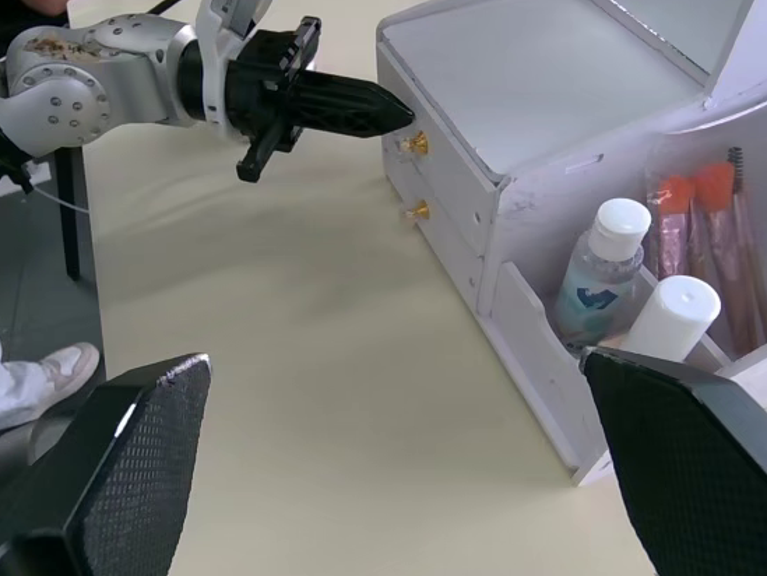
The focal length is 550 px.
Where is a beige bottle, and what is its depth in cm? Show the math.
Pixel: (671, 319)
Opposite edges: (645, 305), (701, 338)
Span in the image = sqrt((701 - 645)**2 + (338 - 305)**2) = 65 px
Physical span ~ 2.7 cm
Distance = focal length * physical span / span in the image = 550 * 2.7 / 65 = 22.8 cm
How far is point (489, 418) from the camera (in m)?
0.33
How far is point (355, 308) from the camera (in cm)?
37.9
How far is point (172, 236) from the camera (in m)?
0.44
